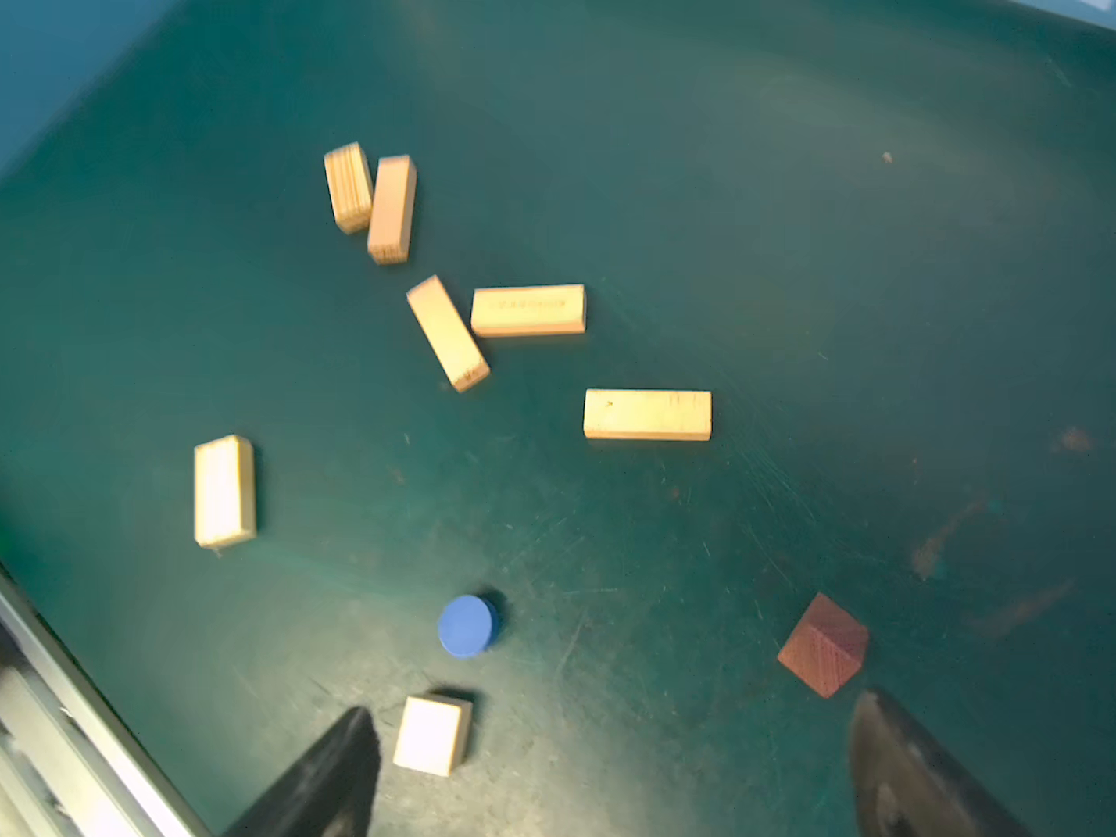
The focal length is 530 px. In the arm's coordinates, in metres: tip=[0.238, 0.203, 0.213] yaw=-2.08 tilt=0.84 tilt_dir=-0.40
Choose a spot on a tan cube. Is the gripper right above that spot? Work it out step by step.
Tan cube: at (434, 735)
Going straight down, the gripper lands at: (628, 673)
Offset right in the picture ≈ -0.099 m
Offset up in the picture ≈ -0.026 m
Picture right, in the arm's axes = (cos(yaw), sin(yaw)) = (cos(-2.08), sin(-2.08)) = (-0.487, -0.873)
Picture up, in the arm's axes = (-sin(yaw), cos(yaw)) = (0.873, -0.487)
Move = offset right × picture right + offset up × picture up = -0.099 × (-0.487, -0.873) + (-0.026) × (0.873, -0.487) = (0.026, 0.099) m
New position = tip + move = (0.238, 0.203) + (0.026, 0.099) = (0.264, 0.302) m
Distance to move = √(0.026² + 0.099²) = 0.102 m
Lined up (within 0.02 m)? 0.102 ≥ 0.02, so no
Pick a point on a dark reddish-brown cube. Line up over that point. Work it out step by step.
Dark reddish-brown cube: at (822, 643)
Going straight down, the gripper lands at: (628, 673)
Offset right in the picture ≈ 0.097 m
Offset up in the picture ≈ 0.014 m
Picture right, in the arm's axes = (cos(yaw), sin(yaw)) = (cos(-2.08), sin(-2.08)) = (-0.487, -0.873)
Picture up, in the arm's axes = (-sin(yaw), cos(yaw)) = (0.873, -0.487)
Move = offset right × picture right + offset up × picture up = 0.097 × (-0.487, -0.873) + 0.014 × (0.873, -0.487) = (-0.035, -0.091) m
New position = tip + move = (0.238, 0.203) + (-0.035, -0.091) = (0.203, 0.112) m
Distance to move = √((-0.035)² + (-0.091)²) = 0.097 m
Lined up already (within 0.02 m)? 0.097 ≥ 0.02, so no
